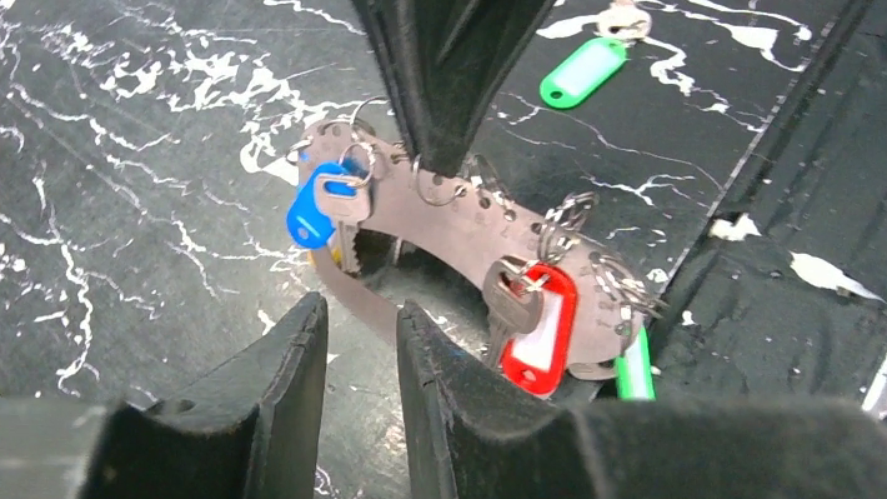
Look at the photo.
Of the green tag @ (586,69) and the blue tag @ (310,228), how many sit further right in the photo than the blue tag @ (310,228): none or one?
one
Suppose the silver key @ (516,307) was the goal and the gripper had been traveling to the left as the camera sees it. Has it overshot or stopped short?
overshot
Suppose a half-photo thumbnail must include the green tag @ (586,69). Which half, left or right, should it show?
right
